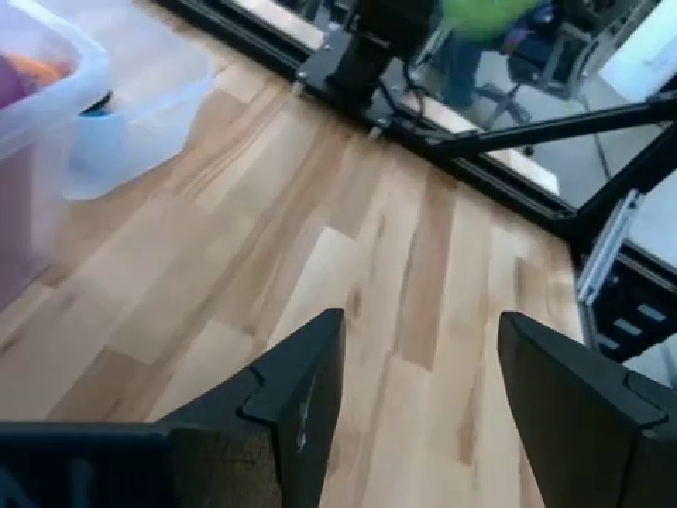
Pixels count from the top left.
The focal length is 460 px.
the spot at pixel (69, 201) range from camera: 34.3 centimetres
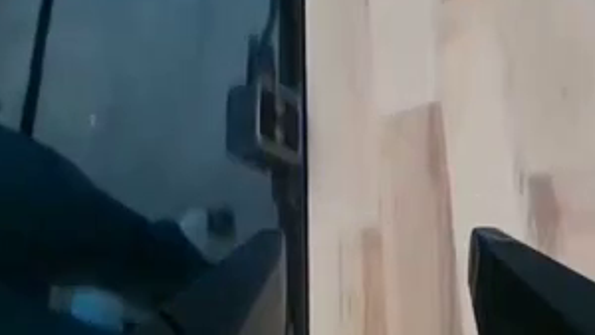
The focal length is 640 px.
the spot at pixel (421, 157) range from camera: 38.4 centimetres
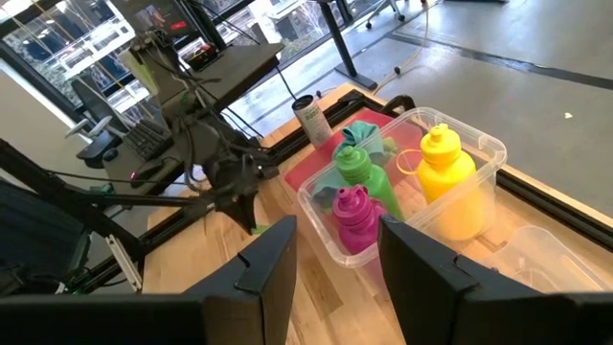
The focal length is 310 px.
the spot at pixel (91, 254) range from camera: 297.3 centimetres
